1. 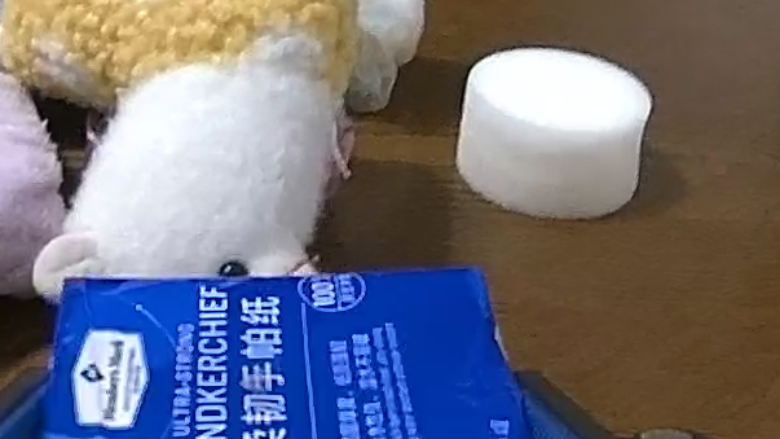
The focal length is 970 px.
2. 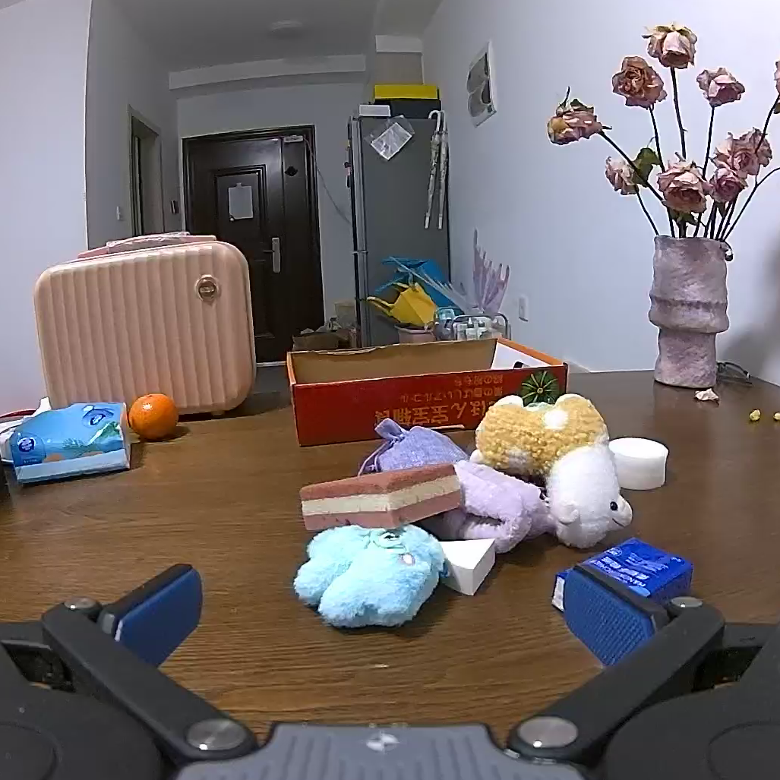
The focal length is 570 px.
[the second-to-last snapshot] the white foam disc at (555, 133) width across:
5.6 cm.
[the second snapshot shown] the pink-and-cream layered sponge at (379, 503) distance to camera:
35.1 cm.
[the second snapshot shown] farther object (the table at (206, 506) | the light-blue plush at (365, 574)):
The table.
